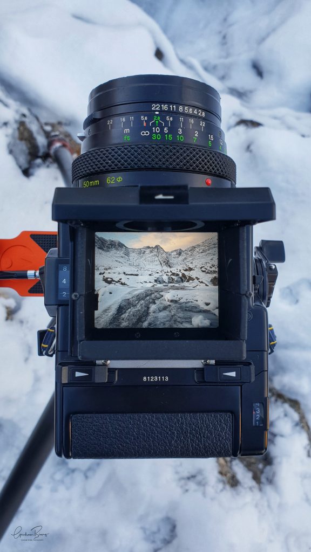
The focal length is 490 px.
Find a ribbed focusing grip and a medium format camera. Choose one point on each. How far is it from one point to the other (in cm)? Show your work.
Ribbed focusing grip: at (154, 160), depth ≈ 21.8 cm
Medium format camera: at (159, 282), depth ≈ 22.4 cm
Difference in the image plane ≈ 5.4 cm
Depth difference = 22.4 - 21.8 = 0.6 cm
Distance = √(difference in the image plane² + depth difference²) = √(5.4² + 0.6²) = 5.4 cm
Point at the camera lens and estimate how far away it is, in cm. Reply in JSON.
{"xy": [153, 136], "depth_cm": 22.1}
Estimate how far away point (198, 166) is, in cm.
22.3
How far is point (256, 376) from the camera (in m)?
0.232
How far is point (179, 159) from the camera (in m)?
0.219
